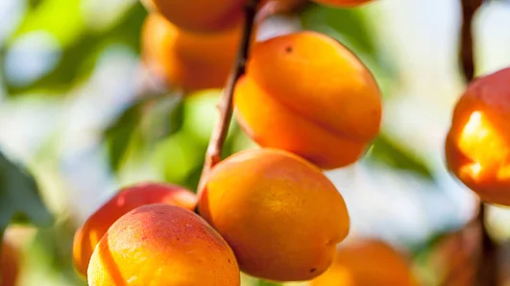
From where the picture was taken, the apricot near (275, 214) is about 43 cm away.
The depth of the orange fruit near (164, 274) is 39 cm.
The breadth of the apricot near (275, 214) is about 5 cm.
